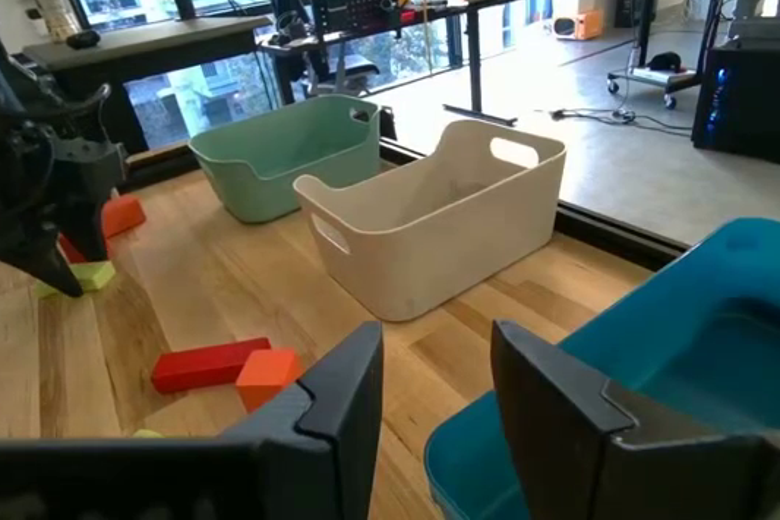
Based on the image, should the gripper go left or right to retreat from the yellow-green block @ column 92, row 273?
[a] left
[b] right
b
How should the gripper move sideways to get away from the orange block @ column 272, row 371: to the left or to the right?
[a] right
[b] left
a
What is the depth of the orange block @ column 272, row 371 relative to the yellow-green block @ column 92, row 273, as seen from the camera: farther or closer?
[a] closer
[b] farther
a
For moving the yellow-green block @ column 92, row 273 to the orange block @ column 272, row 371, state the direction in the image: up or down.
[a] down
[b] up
a
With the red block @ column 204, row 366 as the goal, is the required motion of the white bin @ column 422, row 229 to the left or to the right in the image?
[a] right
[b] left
b
